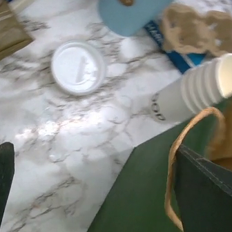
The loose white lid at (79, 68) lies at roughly 46cm from the camera.
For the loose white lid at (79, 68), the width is 9cm.
